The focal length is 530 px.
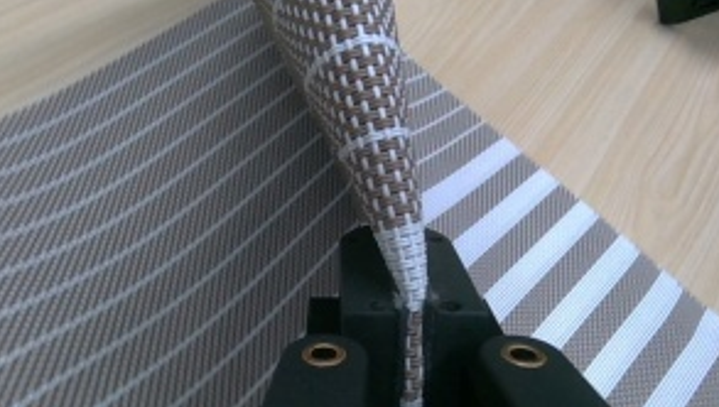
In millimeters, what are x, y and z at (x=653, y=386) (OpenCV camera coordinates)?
(112, 70, 202)

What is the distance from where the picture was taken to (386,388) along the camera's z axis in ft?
0.264

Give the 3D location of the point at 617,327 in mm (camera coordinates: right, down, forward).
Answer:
(103, 50, 213)

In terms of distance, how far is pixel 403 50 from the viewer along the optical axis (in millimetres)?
282

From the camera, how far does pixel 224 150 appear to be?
21.8 centimetres

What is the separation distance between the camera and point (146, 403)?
0.151 meters

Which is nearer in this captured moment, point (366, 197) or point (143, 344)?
point (366, 197)

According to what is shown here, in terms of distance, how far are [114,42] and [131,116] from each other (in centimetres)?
4.7

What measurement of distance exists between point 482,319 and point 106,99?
19.7 centimetres

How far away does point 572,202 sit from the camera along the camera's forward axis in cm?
24.7

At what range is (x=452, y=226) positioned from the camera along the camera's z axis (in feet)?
0.732

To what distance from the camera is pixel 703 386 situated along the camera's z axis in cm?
20.6

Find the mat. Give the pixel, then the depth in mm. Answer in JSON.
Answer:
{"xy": [69, 280], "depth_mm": 168}

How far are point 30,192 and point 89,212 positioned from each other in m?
0.021

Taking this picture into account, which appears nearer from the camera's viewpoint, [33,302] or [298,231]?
[33,302]

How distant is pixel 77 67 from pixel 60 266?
0.101m

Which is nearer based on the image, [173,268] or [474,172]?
[173,268]

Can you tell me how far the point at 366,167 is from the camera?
91mm
